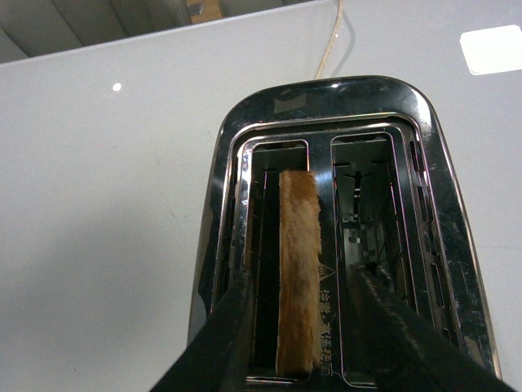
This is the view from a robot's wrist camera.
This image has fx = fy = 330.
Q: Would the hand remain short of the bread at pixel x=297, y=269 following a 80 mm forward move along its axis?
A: nope
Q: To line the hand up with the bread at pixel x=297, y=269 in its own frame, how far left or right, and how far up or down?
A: right 9 mm, then down 37 mm
